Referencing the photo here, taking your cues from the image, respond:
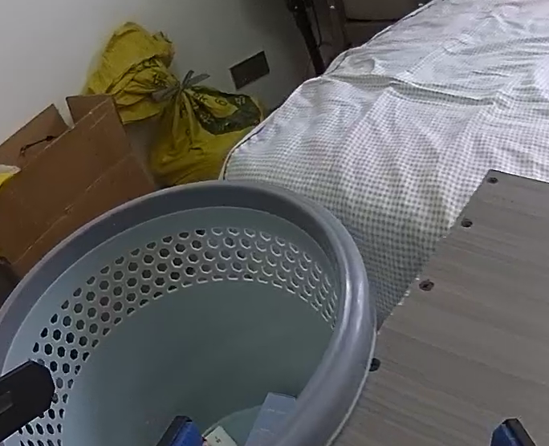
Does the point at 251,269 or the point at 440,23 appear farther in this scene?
the point at 440,23

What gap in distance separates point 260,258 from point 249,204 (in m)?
0.050

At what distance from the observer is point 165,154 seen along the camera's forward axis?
1408 millimetres

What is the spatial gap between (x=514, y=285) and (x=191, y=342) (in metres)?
0.295

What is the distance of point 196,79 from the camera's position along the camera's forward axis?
4.412 feet

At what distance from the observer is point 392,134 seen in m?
0.572

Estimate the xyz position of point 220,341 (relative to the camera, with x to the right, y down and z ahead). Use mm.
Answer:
(-51, 107, 444)

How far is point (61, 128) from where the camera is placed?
48.86 inches

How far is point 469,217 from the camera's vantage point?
0.295 m

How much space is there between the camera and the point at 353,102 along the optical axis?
2.158 feet

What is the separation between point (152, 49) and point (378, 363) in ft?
4.157

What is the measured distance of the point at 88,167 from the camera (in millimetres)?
1029

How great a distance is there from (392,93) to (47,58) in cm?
98.5

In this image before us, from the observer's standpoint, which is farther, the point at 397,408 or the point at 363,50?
the point at 363,50

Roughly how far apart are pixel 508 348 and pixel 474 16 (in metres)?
0.832

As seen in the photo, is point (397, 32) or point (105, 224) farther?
point (397, 32)

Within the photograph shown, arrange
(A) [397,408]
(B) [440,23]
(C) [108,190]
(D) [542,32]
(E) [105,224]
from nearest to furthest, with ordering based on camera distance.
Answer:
1. (A) [397,408]
2. (E) [105,224]
3. (D) [542,32]
4. (B) [440,23]
5. (C) [108,190]

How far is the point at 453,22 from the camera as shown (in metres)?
0.837

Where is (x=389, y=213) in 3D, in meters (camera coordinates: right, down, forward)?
(0.114, -0.010, 0.482)

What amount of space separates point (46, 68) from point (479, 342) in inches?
51.29

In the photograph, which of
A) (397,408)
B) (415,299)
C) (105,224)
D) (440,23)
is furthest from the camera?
(440,23)

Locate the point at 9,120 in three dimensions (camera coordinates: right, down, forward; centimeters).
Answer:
(-70.4, -28.9, 115.2)

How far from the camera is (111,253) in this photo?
38.4 centimetres
